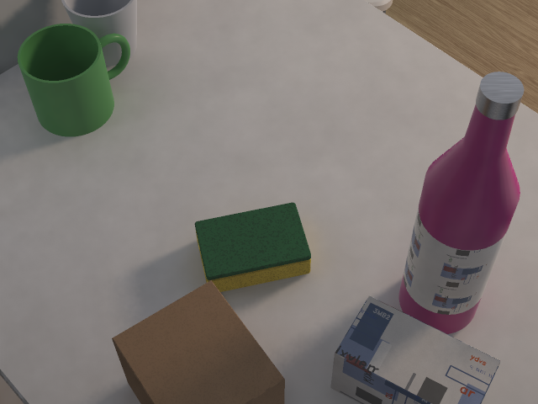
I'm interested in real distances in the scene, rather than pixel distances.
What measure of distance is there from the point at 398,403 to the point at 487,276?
0.14 metres

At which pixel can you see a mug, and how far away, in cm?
(65, 60), 98.3 cm

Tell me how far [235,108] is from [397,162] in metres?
0.20

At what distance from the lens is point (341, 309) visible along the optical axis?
0.83m

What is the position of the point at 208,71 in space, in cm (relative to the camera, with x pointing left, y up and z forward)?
(7.3, 15.5, 101.8)

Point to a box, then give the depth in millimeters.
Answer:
(408, 362), 718 millimeters

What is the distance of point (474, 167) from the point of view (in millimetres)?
638

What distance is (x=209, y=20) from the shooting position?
1069mm

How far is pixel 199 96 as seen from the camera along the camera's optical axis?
0.99 metres

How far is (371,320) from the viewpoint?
74.1cm

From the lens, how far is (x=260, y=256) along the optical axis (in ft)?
2.72

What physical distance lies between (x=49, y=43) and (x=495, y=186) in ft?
1.79

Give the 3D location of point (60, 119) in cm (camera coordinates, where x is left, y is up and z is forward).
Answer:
(23.0, 9.1, 93.8)

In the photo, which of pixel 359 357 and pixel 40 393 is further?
pixel 40 393

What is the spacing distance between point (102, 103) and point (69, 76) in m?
0.08

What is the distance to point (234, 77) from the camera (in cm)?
101.2

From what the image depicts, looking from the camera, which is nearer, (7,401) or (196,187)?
(196,187)

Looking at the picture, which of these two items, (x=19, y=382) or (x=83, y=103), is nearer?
(x=19, y=382)

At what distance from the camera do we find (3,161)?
943 mm
